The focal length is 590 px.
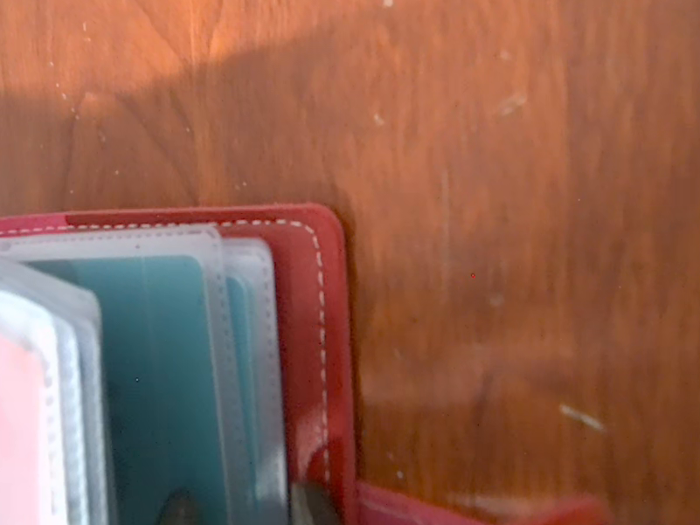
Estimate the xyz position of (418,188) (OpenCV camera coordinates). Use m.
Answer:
(0.009, -0.011, 0.089)

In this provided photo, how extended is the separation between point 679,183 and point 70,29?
0.124 meters

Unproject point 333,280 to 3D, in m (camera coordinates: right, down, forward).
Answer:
(-0.004, 0.002, 0.094)

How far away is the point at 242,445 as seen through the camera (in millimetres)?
90

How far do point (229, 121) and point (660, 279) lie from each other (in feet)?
0.228

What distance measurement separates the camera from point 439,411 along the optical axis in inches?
3.63

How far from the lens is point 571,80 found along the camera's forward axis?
0.252 feet

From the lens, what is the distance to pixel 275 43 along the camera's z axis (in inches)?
3.85

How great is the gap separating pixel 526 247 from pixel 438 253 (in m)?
0.012

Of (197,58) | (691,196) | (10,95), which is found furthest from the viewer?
(10,95)

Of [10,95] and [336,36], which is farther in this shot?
[10,95]

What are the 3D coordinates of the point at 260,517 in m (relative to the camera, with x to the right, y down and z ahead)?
(-0.014, 0.035, 0.093)

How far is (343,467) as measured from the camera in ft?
0.318

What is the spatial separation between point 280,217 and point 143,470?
0.135ft

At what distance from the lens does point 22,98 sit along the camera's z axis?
5.54 inches

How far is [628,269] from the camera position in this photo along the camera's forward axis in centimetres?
7.7

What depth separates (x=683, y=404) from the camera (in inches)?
3.02

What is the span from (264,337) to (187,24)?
0.060m

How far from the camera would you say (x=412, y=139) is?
8.8cm

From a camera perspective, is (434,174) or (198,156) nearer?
(434,174)

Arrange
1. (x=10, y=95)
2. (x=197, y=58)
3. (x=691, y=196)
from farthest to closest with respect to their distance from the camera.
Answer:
(x=10, y=95) → (x=197, y=58) → (x=691, y=196)

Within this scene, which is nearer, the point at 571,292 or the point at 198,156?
the point at 571,292

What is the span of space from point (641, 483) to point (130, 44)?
11.1 centimetres
